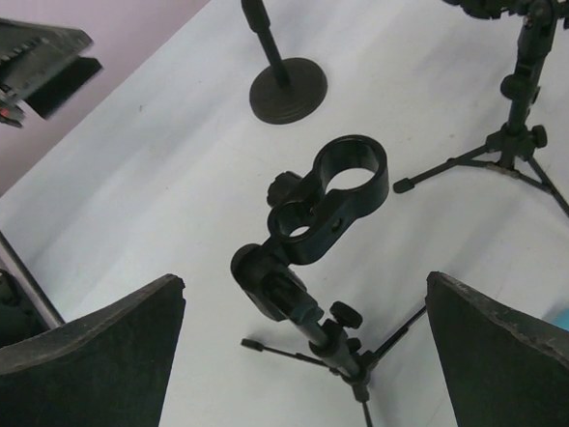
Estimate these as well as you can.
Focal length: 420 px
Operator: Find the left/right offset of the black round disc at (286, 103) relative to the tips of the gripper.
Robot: 2.5 cm left
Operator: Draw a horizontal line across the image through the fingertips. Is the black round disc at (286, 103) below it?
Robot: no
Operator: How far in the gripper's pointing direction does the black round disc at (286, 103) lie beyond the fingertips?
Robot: 40.1 cm
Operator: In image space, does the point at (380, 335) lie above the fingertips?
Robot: no
